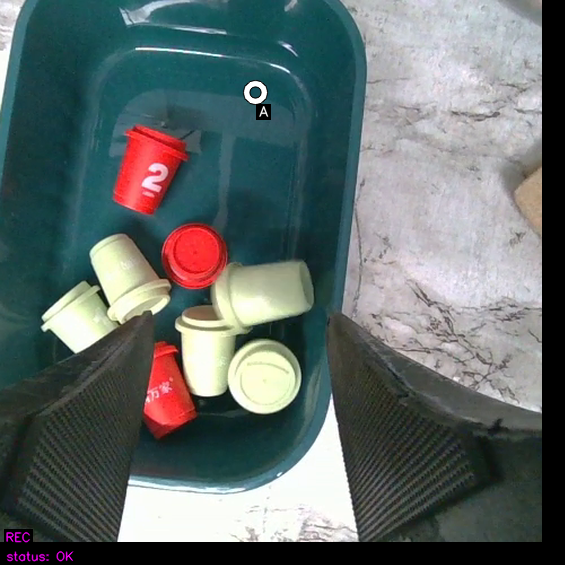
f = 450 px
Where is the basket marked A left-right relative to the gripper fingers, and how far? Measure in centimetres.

1.1 cm to the right

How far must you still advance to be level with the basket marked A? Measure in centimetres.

17.1 cm

